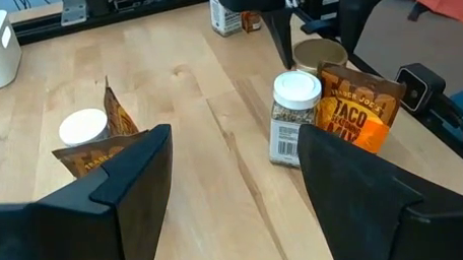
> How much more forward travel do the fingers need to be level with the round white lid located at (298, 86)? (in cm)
19.8
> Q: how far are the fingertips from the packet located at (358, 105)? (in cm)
23.9
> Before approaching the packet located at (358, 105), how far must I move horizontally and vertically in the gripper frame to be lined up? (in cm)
13.4 right, then 6.6 down
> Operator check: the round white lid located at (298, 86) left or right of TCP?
right
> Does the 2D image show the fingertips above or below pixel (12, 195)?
above
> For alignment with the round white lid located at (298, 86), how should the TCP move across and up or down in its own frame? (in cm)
7.8 right, then 5.2 down
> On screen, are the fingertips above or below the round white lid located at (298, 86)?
below
